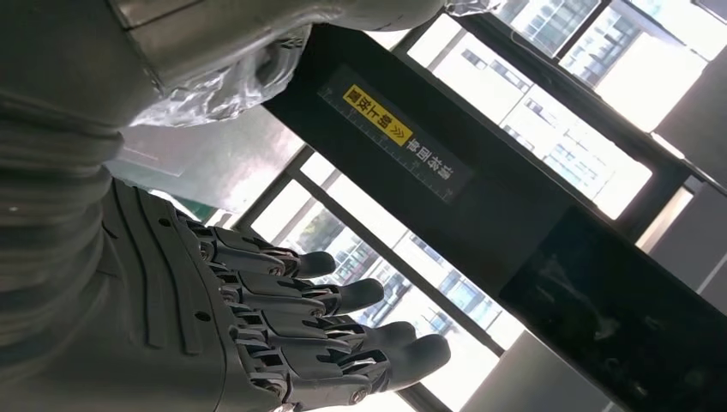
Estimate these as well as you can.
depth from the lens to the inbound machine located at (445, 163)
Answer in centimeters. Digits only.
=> 39.2
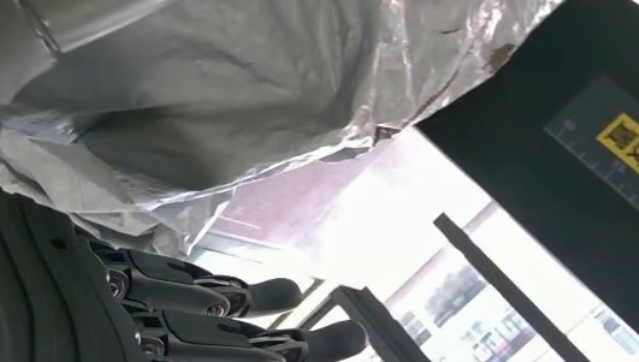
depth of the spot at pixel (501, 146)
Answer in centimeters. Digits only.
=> 31.3
